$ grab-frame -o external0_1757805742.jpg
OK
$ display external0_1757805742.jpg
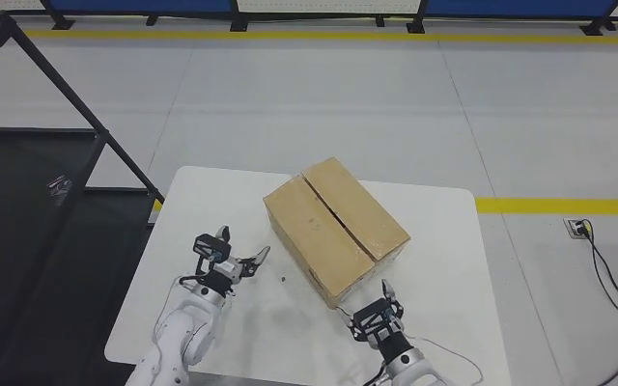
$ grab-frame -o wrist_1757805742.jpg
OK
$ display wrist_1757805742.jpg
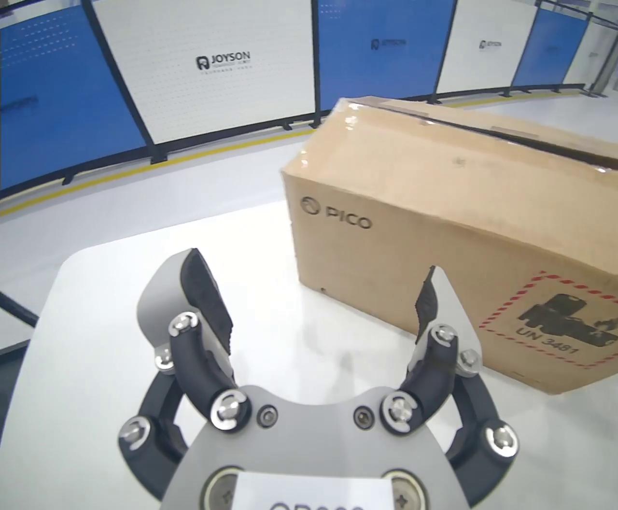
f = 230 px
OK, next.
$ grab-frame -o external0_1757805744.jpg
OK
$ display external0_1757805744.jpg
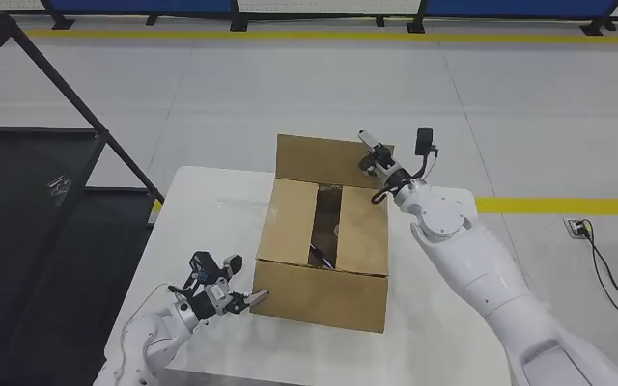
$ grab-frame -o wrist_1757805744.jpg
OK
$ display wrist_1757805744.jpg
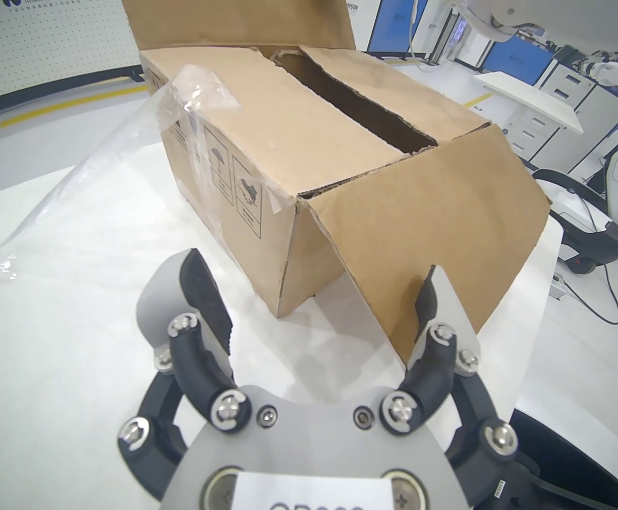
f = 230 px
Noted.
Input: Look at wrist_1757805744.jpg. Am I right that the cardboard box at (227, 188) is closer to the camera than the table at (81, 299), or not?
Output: Yep
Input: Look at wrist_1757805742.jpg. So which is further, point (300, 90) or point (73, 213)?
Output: point (300, 90)
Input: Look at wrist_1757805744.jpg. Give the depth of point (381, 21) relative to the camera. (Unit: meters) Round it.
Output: 3.1
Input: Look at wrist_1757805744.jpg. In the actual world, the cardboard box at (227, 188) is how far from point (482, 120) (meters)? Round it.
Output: 0.3
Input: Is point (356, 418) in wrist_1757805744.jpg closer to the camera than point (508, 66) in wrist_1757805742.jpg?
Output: Yep
